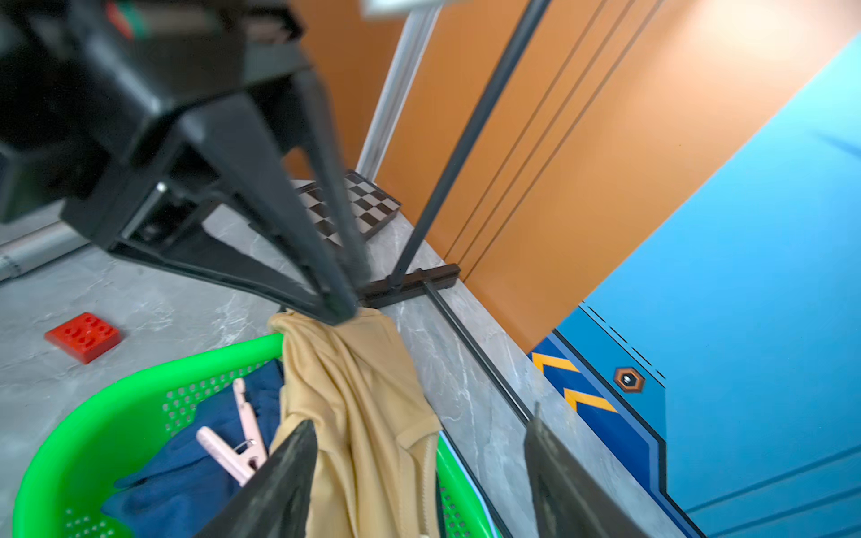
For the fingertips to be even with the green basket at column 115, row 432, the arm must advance 0.075 m.
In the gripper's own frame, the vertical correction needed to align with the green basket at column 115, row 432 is 0.107 m down.
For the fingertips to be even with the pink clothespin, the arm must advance 0.058 m.
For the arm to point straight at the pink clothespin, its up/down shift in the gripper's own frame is 0.111 m down.
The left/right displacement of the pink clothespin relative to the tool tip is 0.120 m left.
